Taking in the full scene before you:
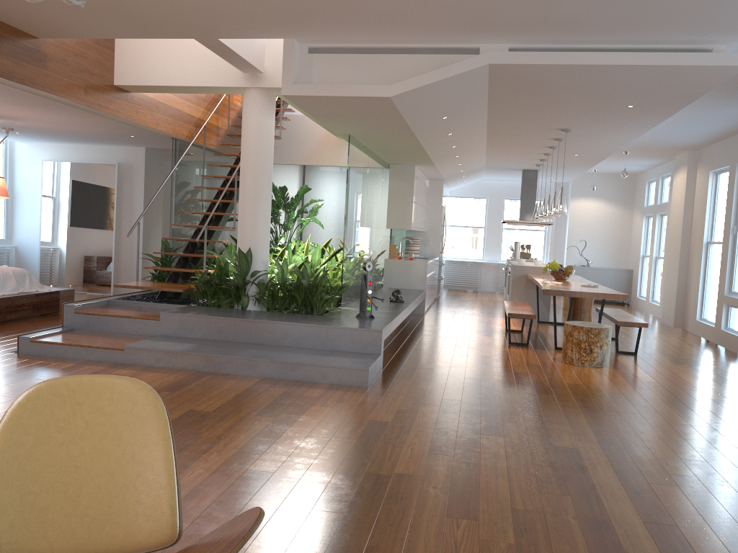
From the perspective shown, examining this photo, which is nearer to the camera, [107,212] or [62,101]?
[62,101]

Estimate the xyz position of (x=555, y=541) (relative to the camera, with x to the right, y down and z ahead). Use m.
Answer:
(0.76, 1.08, 2.61)

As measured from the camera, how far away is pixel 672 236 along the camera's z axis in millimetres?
10180

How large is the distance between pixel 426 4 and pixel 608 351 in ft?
12.8

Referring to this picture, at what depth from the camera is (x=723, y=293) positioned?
822 centimetres

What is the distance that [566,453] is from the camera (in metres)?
3.69

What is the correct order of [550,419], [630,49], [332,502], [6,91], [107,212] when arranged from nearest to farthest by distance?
[332,502]
[550,419]
[630,49]
[6,91]
[107,212]

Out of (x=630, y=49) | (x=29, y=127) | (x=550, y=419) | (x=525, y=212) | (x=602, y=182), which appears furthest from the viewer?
(x=602, y=182)

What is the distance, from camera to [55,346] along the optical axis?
548 centimetres

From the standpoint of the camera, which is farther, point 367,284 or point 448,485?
point 367,284

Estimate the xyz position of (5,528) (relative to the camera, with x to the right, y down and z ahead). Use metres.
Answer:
(-0.96, 0.67, 1.68)

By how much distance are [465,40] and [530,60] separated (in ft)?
1.69

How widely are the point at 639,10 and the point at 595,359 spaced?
11.2ft

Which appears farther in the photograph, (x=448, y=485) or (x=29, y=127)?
(x=29, y=127)

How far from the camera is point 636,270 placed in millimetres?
12975

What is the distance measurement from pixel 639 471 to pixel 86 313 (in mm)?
4949

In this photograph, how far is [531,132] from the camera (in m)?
7.72

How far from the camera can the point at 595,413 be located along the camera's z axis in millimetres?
4604

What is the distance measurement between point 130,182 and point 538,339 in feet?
21.8

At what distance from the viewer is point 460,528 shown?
267 cm

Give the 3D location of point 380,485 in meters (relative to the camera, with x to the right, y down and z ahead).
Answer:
(0.06, 1.01, 3.08)

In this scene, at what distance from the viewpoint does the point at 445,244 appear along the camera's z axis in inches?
558

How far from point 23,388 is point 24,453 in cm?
305
